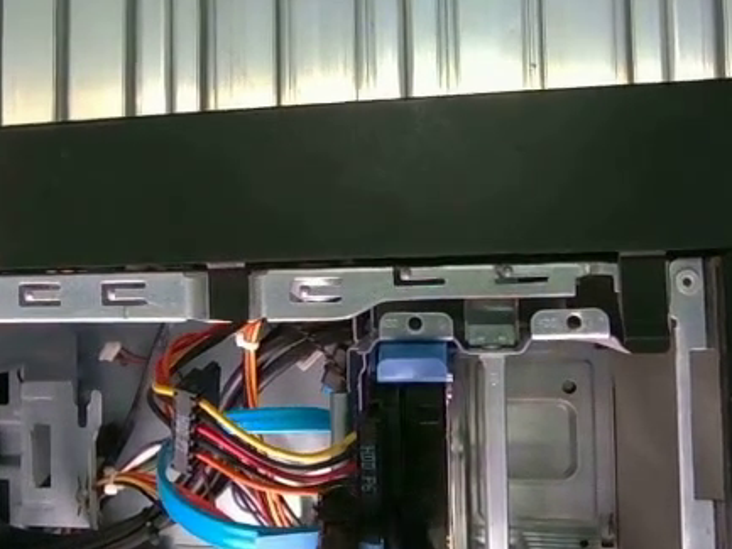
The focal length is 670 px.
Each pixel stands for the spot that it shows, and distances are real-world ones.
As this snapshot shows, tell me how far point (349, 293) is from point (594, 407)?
0.194m

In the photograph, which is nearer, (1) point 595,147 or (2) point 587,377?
(1) point 595,147

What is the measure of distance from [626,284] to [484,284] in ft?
0.098

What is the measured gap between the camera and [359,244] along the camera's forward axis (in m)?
0.149

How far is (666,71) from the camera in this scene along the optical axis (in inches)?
12.26

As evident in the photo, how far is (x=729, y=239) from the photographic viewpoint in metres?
0.140

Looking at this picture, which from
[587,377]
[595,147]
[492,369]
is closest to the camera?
[595,147]

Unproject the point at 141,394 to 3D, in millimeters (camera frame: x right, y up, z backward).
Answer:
(-110, -59, -322)

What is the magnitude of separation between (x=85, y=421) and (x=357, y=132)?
19.8 cm

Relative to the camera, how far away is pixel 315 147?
5.90 inches

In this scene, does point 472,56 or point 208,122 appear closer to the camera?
point 208,122

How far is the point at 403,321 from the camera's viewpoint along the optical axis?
160 mm

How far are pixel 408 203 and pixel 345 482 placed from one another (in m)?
0.079

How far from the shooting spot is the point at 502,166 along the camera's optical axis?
5.72 inches

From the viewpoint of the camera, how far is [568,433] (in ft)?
1.009

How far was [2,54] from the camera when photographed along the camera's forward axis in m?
0.345

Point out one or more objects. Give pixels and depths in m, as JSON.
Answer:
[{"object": "disk", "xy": [408, 440], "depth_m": 0.164}]

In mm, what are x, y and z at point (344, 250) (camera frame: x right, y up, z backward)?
(-5, 5, -149)
